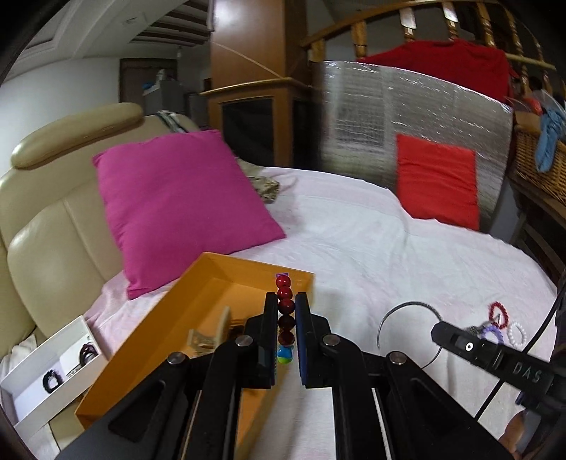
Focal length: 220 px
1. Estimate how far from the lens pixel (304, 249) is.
0.492 m
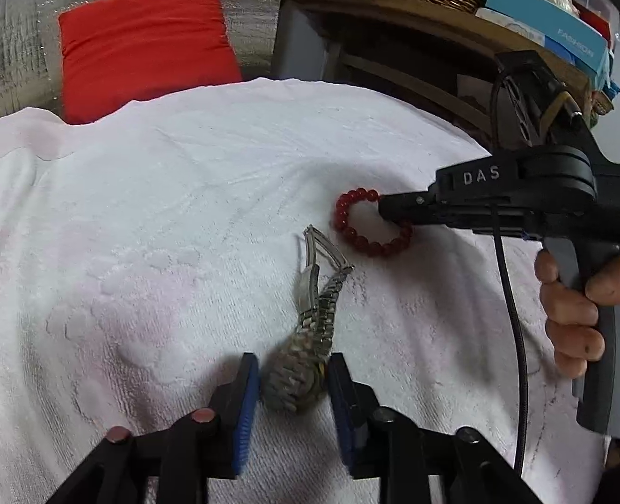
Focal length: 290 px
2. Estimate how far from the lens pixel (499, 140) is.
0.597 m
